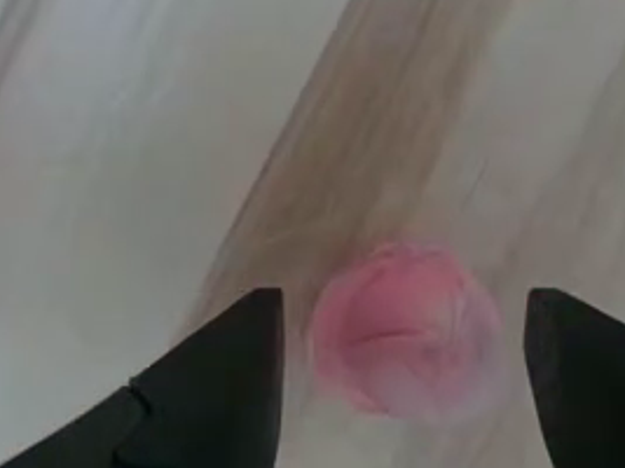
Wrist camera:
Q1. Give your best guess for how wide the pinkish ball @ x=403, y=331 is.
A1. The pinkish ball @ x=403, y=331 has a width of 1.3 in.

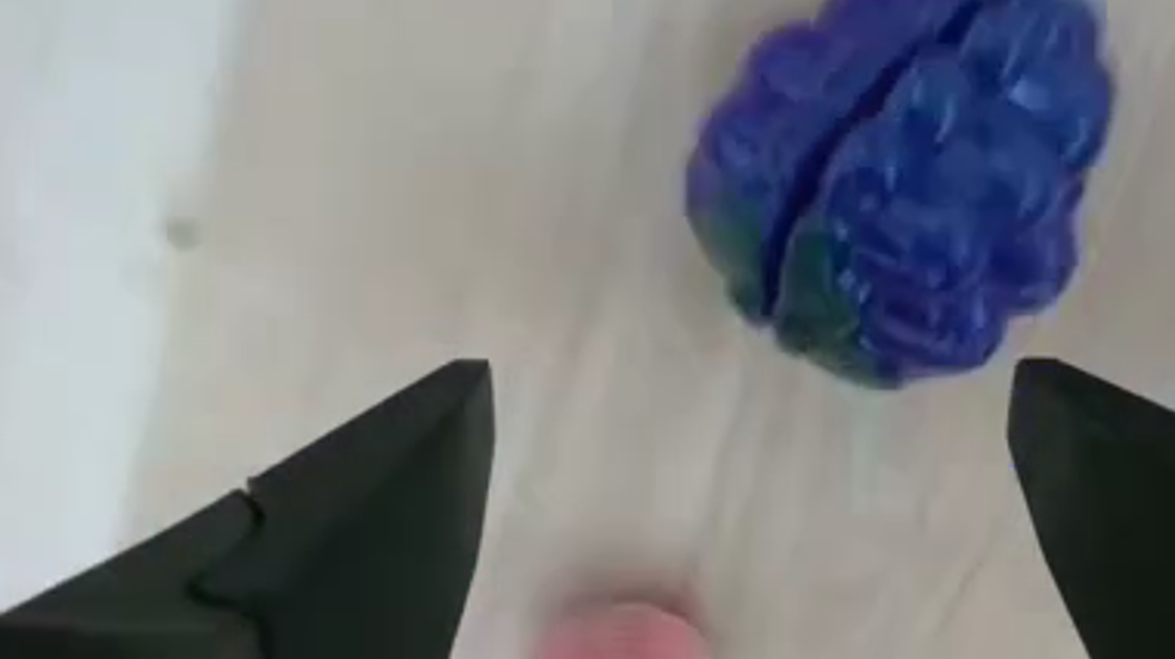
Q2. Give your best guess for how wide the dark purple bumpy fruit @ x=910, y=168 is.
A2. The dark purple bumpy fruit @ x=910, y=168 has a width of 2.3 in.

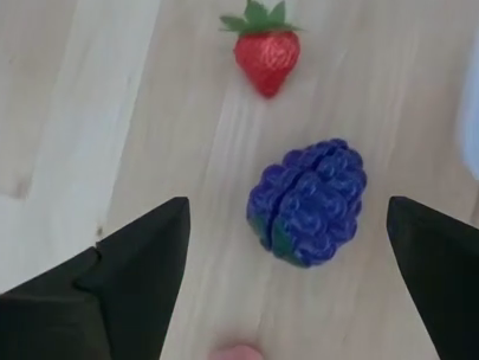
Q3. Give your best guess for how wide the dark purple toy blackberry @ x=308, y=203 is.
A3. The dark purple toy blackberry @ x=308, y=203 has a width of 2.2 in.

